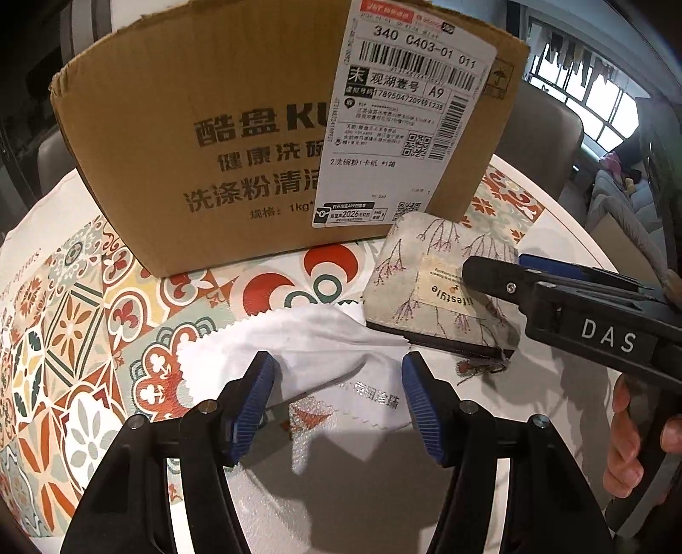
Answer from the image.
Looking at this photo, would you say pixel [207, 220] is nearer to the camera than pixel [312, 81]? Answer: no
Pixel [527, 159] or pixel [430, 354], which one's closer? Answer: pixel [430, 354]
Report the depth value at pixel [235, 134]. Answer: 8.7 cm
Estimate the camera's range to pixel [200, 458]. Answer: 5.2 cm
Tell me the distance from the viewpoint to pixel [411, 159]. Answer: 12.0 cm
